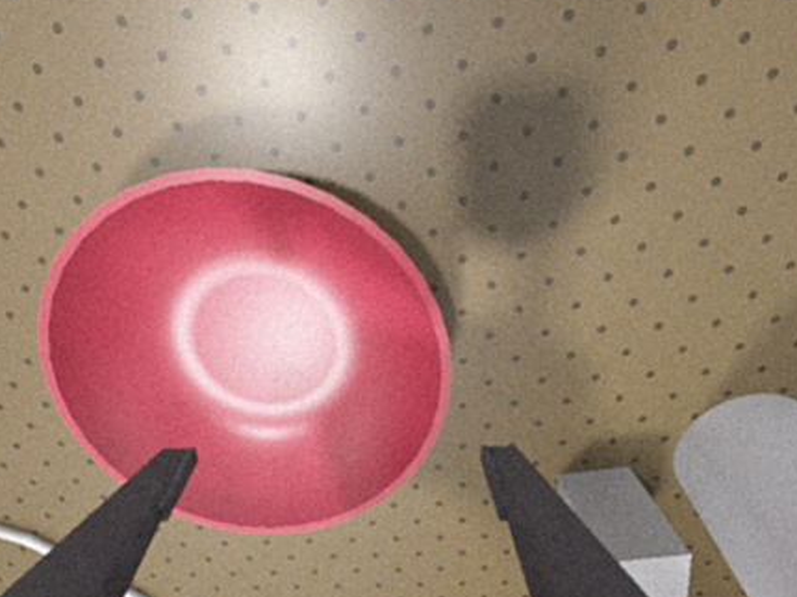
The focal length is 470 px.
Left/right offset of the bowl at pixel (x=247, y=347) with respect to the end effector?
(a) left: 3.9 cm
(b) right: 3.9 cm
(a) left: 3.9 cm
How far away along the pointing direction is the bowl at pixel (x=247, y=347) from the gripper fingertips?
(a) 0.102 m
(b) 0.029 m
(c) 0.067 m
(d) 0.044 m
(c) 0.067 m
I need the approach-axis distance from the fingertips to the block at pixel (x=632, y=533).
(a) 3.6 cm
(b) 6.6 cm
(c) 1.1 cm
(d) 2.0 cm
(a) 3.6 cm
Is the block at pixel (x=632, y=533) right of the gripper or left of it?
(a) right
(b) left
(a) right
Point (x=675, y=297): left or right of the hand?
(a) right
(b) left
(a) right
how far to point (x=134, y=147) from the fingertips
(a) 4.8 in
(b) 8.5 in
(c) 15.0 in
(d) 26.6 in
(a) 4.8 in
